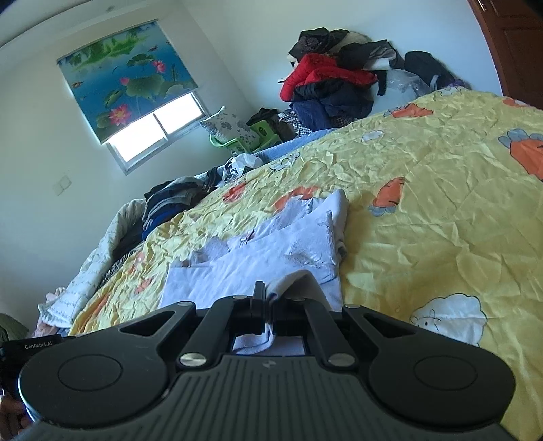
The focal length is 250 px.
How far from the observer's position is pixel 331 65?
136.9 centimetres

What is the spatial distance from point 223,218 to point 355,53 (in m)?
1.53

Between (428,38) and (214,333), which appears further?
(428,38)

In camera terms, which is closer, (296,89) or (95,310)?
(95,310)

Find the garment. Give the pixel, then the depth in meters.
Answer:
(271, 251), 0.384 meters

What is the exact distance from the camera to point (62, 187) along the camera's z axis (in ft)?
5.42

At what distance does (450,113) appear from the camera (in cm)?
43.4

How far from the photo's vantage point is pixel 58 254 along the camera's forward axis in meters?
1.63

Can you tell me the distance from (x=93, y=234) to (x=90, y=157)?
0.69 m

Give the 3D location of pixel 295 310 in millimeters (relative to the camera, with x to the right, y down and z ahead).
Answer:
(12, 34, 98)

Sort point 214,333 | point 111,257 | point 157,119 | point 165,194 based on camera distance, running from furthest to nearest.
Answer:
point 157,119, point 111,257, point 165,194, point 214,333

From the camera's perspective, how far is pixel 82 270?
3.987ft

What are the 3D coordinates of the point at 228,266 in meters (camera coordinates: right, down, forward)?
(-0.065, 0.067, 0.419)

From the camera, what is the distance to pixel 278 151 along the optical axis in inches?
38.17

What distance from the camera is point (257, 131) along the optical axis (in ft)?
8.10

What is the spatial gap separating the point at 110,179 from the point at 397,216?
7.628 ft

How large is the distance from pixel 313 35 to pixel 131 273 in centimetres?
180.7

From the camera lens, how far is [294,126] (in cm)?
173.3
